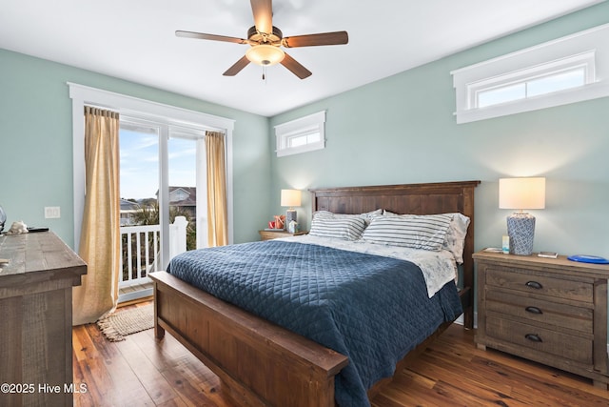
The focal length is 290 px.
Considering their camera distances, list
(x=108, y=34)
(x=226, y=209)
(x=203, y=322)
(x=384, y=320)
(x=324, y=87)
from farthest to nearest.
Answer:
(x=226, y=209)
(x=324, y=87)
(x=108, y=34)
(x=203, y=322)
(x=384, y=320)

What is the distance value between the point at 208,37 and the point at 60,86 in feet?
6.89

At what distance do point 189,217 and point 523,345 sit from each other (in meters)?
3.95

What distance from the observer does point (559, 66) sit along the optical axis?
2.38m

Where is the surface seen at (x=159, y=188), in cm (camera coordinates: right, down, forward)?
(-190, -20, 377)

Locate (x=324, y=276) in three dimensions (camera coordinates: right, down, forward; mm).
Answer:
(116, 435, 1709)

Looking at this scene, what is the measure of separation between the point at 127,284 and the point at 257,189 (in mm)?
2266

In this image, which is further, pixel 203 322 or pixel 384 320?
pixel 203 322

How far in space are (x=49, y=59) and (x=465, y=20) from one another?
3.94m

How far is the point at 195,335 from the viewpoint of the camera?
2.05m

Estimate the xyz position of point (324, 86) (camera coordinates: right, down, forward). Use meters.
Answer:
(0.26, -1.48, 3.65)

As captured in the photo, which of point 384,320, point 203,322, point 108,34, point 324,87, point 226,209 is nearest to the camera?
point 384,320

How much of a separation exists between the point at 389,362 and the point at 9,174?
362cm

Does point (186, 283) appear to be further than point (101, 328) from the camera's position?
No

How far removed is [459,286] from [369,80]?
2502mm

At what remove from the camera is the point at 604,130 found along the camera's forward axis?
2.16 m

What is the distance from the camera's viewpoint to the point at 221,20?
7.65 ft

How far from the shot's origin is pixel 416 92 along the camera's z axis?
3.16 meters

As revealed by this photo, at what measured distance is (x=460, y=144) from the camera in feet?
9.41

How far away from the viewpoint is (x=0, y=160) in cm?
268

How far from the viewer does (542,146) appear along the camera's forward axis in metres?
2.42

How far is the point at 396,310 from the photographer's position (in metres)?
1.69

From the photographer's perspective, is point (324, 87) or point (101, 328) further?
point (324, 87)
